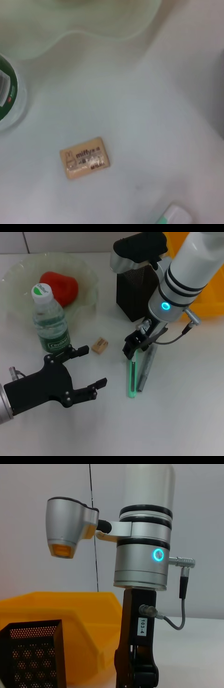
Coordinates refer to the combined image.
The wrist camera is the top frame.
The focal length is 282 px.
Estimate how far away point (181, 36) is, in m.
0.217
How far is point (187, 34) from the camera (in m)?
0.216
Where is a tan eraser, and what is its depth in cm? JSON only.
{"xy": [84, 158], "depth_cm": 19.9}
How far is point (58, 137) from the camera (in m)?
0.215
